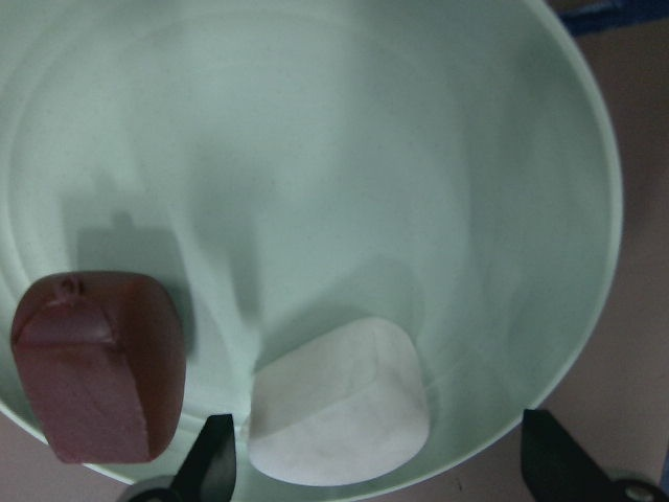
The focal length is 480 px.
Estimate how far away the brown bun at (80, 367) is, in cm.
13.1
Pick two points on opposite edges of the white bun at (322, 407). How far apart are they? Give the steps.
Actual span ≈ 5.8 cm
Edges: (249, 422), (424, 387)
Span in the image = √((424 - 249)² + (422 - 387)²) = 178 px
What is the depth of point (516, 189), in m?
0.14
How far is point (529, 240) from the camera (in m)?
0.15
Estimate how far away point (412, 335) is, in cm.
17.6
